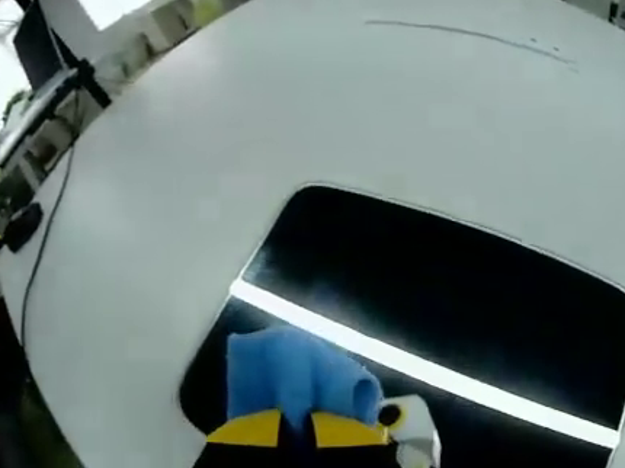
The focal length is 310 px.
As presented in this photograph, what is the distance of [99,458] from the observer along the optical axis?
0.407ft

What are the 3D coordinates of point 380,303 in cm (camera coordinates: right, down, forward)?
(3.3, 3.2, 14.1)

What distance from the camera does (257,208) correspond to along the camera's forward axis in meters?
0.202

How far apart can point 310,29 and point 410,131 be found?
302mm

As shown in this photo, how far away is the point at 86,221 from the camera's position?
0.266 m

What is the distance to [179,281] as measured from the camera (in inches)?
7.31

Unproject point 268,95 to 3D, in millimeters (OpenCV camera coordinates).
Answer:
(-42, -143, 289)

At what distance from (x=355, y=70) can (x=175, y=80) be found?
0.999ft

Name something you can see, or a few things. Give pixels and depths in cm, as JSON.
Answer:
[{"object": "blue cleaning cloth", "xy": [292, 377], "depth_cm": 10.7}]

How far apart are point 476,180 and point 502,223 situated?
34 mm

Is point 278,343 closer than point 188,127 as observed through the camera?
Yes

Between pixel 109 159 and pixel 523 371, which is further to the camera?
pixel 109 159

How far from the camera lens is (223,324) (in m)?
0.155

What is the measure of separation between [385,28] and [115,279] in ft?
1.401

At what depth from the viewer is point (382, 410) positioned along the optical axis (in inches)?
4.39

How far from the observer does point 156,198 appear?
0.244 metres

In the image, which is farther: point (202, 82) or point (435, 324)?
point (202, 82)

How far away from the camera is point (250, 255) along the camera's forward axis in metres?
0.182
